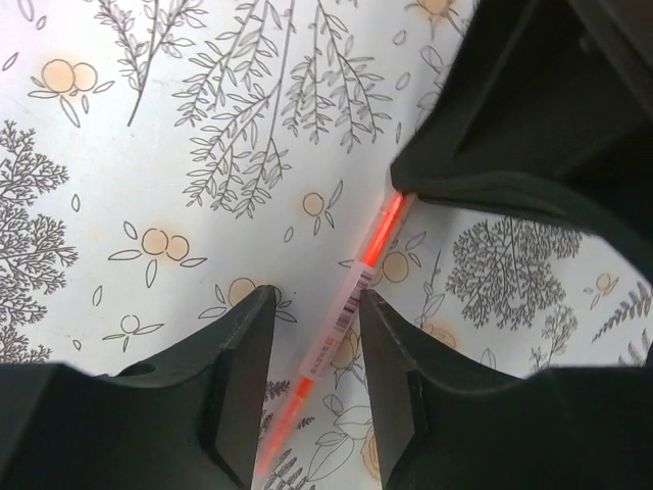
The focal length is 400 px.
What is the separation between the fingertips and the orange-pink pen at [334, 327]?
Roughly 0.7in.
